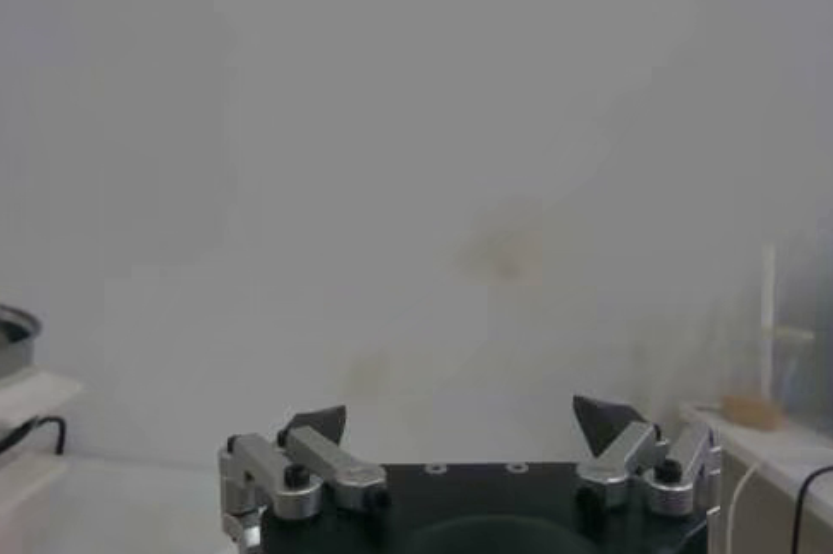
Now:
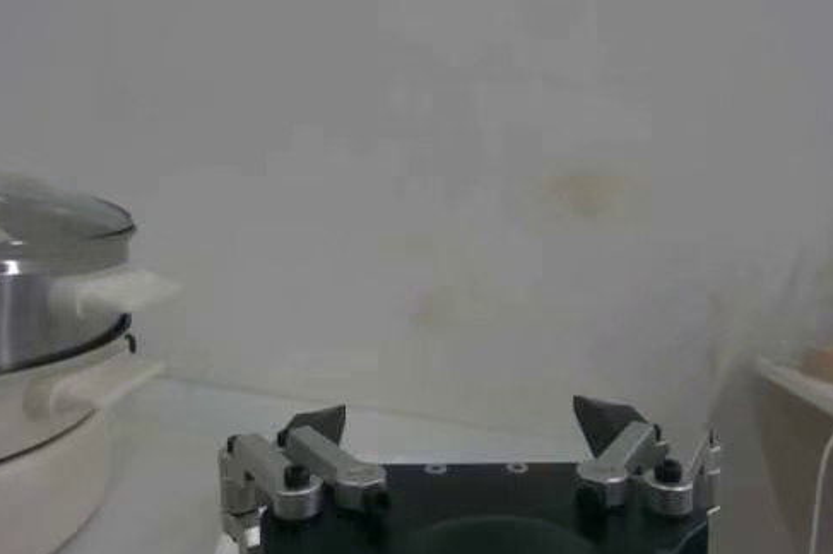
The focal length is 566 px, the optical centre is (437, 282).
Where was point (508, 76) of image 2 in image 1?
[424, 147]
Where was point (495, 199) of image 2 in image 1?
[418, 264]
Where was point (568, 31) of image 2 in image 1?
[479, 103]
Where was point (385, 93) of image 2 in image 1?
[306, 169]
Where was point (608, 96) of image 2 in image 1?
[520, 162]
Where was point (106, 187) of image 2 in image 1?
[34, 271]
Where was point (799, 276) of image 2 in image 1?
[716, 321]
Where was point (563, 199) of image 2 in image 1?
[484, 261]
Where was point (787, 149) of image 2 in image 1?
[694, 203]
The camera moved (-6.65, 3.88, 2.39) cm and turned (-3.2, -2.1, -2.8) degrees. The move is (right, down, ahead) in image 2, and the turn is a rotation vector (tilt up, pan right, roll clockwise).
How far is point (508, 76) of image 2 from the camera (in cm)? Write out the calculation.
In image 1: (424, 147)
Lens distortion: small
Corrected for the turn = (424, 147) rotated by (3.2, 2.1, 2.8) degrees = (452, 113)
Shift in x = 452 − 508 = -56 px
Pixels from centre = 452 − 437 = 15 px
Depth = (focal length × move right − pixels from centre × move ahead) ÷ shift = (566 × (-6.65) − 15 × 2.39) ÷ (-56) = (-3763.9 − 35.85) ÷ (-56) = -3799.75 ÷ (-56) = 67.9 cm
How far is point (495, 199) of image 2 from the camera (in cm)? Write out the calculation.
In image 1: (418, 264)
Lens distortion: small
Corrected for the turn = (418, 264) rotated by (3.2, 2.1, 2.8) degrees = (440, 232)
Shift in x = 440 − 495 = -55 px
Pixels from centre = 440 − 437 = 3 px
Depth = (focal length × move right − pixels from centre × move ahead) ÷ shift = (566 × (-6.65) − 3 × 2.39) ÷ (-55) = (-3763.9 − 7.17) ÷ (-55) = -3771.07 ÷ (-55) = 68.6 cm
